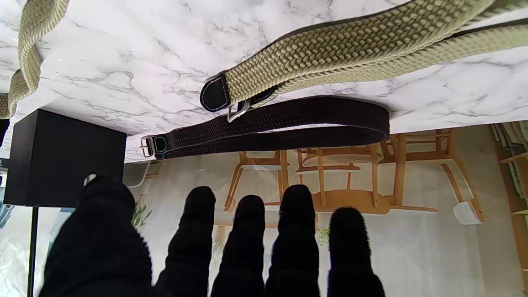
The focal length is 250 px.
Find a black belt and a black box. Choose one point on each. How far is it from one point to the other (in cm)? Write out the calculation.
Black belt: pixel (216, 136), depth ~ 38.0 cm
Black box: pixel (64, 149), depth ~ 39.9 cm
Gap in the image plane ~ 24.6 cm
Depth gap = 39.9 - 38.0 = 1.9 cm
Distance = sqrt(gap in the image plane**2 + depth gap**2) = sqrt(24.6**2 + 1.9**2) = 24.7 cm
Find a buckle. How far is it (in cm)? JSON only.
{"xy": [245, 108], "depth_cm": 25.7}
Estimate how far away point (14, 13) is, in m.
0.18
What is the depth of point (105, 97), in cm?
32.1
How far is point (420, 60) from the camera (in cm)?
19.9
